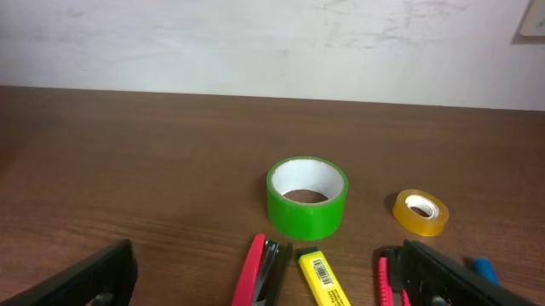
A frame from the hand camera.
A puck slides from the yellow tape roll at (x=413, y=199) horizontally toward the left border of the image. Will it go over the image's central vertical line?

yes

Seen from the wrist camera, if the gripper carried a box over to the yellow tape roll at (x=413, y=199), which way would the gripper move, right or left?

right

